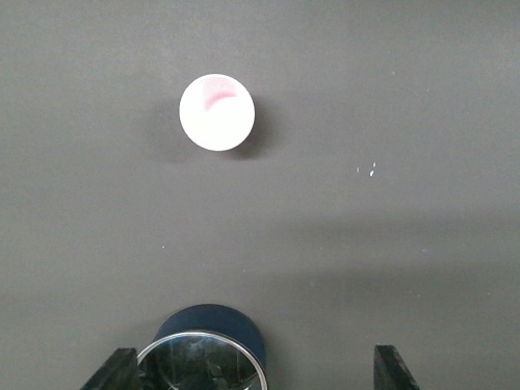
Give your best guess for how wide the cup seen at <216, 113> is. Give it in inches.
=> Something like 3.0in.
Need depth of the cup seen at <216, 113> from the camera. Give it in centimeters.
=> It's 48.3cm away.
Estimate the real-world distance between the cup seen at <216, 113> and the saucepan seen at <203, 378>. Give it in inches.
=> Looks like 12.9in.
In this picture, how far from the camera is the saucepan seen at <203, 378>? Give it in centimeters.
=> Its depth is about 50.4cm.
